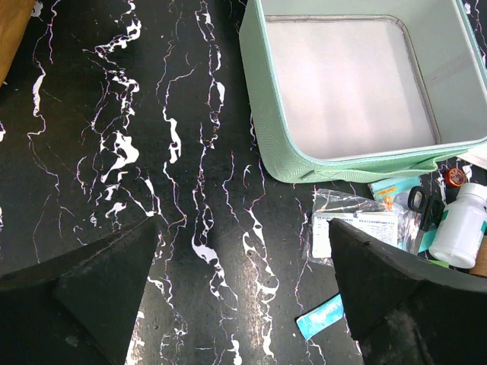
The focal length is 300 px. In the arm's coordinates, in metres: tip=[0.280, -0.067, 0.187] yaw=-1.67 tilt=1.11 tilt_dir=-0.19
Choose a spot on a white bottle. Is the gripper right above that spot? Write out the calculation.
White bottle: pixel (459, 237)
Going straight down, the gripper lands at: (211, 240)
Error right in the image ≈ 0.274 m
Error up in the image ≈ 0.007 m
Image right, in the arm's axes = (cos(yaw), sin(yaw)) = (cos(-1.67), sin(-1.67)) = (-0.099, -0.995)
Image up, in the arm's axes = (-sin(yaw), cos(yaw)) = (0.995, -0.099)
Move = error right × image right + error up × image up = 0.274 × (-0.099, -0.995) + 0.007 × (0.995, -0.099) = (-0.020, -0.273) m
Target = tip + move = (0.280, -0.067) + (-0.020, -0.273) = (0.260, -0.340) m
Distance to move = √((-0.020)² + (-0.273)²) = 0.274 m
Lined up (within 0.02 m)? 0.274 ≥ 0.02, so no
